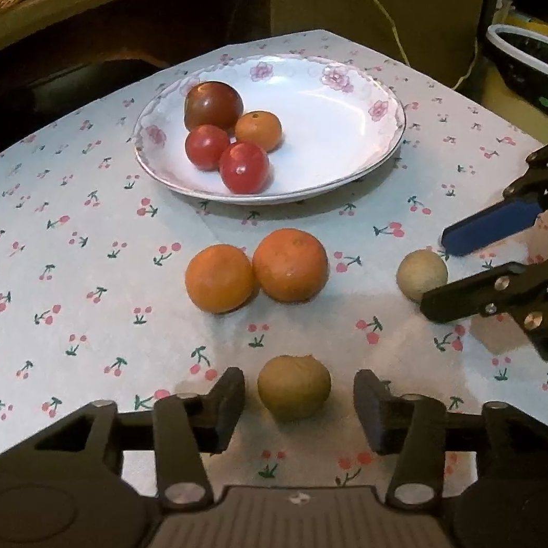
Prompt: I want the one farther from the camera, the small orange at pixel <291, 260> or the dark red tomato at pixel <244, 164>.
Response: dark red tomato

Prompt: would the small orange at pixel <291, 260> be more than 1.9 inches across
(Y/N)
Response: N

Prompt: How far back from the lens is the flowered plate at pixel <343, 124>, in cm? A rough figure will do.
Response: 27

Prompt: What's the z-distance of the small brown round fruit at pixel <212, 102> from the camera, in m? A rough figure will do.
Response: 0.23

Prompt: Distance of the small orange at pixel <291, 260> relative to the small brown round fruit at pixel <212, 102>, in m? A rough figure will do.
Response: 0.14

